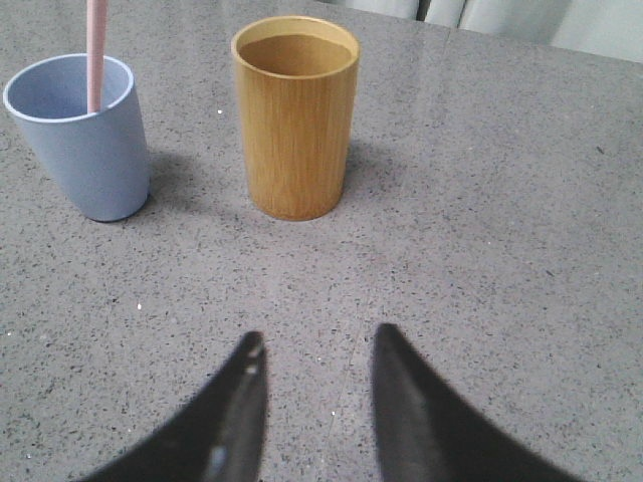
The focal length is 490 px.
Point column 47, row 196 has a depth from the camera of 39.8 centimetres.
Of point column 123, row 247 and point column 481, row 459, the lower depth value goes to point column 481, row 459.
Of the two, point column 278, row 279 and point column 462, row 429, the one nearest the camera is point column 462, row 429.
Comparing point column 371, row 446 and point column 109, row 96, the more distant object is point column 109, row 96.
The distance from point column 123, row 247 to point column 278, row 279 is 11.9 centimetres.
